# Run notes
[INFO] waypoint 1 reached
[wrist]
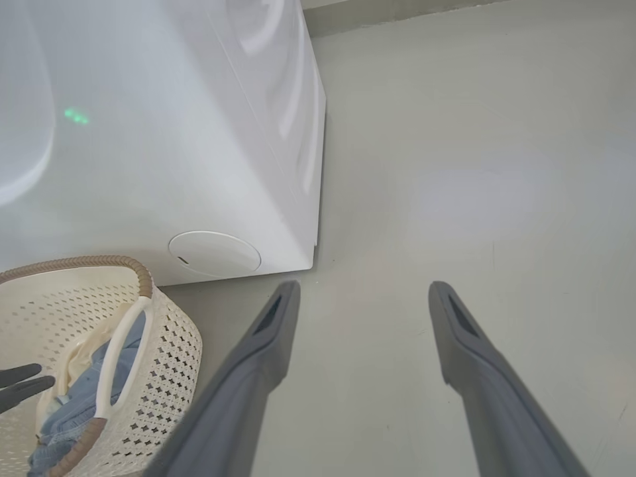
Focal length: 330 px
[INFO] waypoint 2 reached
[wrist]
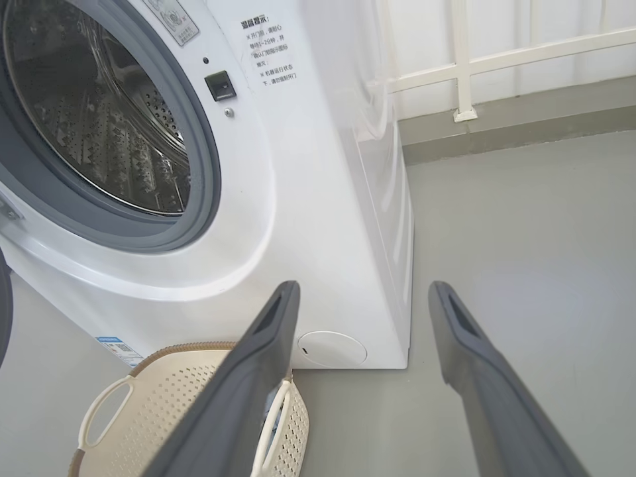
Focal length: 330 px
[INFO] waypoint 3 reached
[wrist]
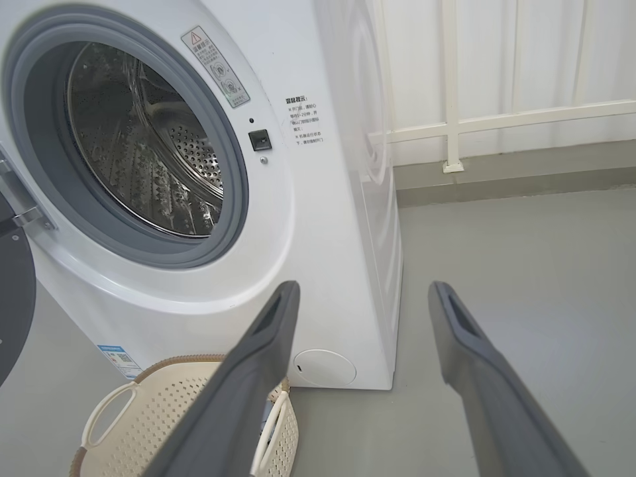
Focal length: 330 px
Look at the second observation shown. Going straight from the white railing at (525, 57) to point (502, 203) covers 44.2 centimeters.
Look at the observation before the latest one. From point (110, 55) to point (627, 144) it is 111.5 centimeters.
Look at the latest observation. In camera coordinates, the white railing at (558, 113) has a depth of 88.0 centimeters.
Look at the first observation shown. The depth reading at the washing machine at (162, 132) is 25.0 centimeters.
